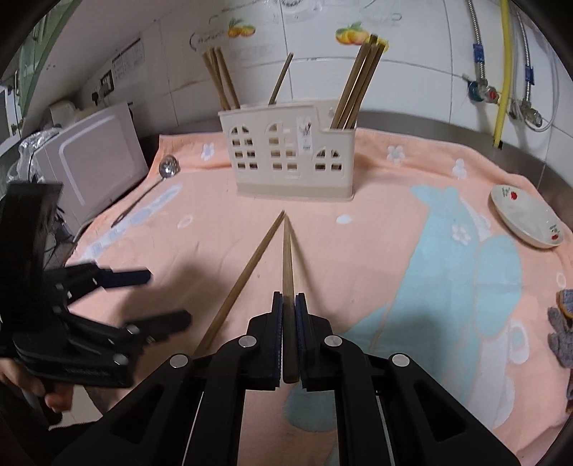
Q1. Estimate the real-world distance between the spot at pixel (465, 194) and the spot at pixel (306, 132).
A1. Roughly 31.9 centimeters

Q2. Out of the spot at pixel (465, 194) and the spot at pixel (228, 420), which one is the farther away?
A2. The spot at pixel (465, 194)

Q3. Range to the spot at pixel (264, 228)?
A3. Roughly 28.3 centimeters

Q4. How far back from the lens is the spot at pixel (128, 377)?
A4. Roughly 7.7 centimeters

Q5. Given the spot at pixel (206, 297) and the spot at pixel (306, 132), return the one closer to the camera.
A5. The spot at pixel (206, 297)

